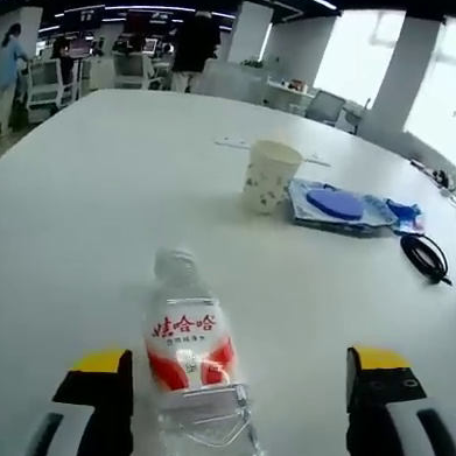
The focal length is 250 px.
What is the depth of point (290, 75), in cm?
446.8
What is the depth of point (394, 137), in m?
2.288
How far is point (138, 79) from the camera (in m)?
2.053
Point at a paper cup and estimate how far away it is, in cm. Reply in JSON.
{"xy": [269, 176], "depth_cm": 28.0}
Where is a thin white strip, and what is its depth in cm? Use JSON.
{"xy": [238, 144], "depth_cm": 50.3}
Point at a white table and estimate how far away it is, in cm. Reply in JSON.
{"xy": [69, 223], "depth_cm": 22.1}
